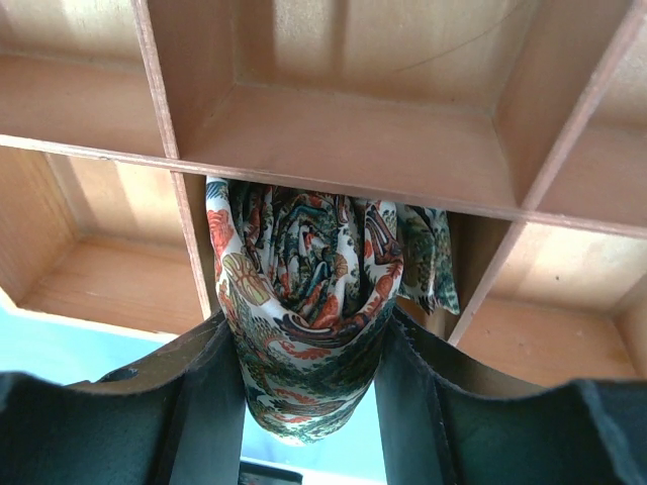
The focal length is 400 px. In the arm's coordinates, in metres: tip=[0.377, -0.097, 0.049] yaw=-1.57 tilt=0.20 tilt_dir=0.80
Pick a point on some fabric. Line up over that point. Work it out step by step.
Fabric: pixel (313, 263)
Where the gripper would land: (313, 299)
Offset right in the picture ≈ 0.004 m
Offset up in the picture ≈ 0.041 m
Picture right, in the arm's axes = (cos(yaw), sin(yaw)) = (cos(-1.57), sin(-1.57)) = (0.001, -1.000)
Picture up, in the arm's axes = (-sin(yaw), cos(yaw)) = (1.000, 0.001)
Move = offset right · picture right + offset up · picture up = 0.004 · (0.001, -1.000) + 0.041 · (1.000, 0.001) = (0.041, -0.004) m
New position = tip + move = (0.377, -0.097) + (0.041, -0.004) = (0.418, -0.101) m
Length of the move = √(0.041² + (-0.004)²) = 0.041 m
Lined up before the move (within 0.02 m)? 0.041 ≥ 0.02, so no
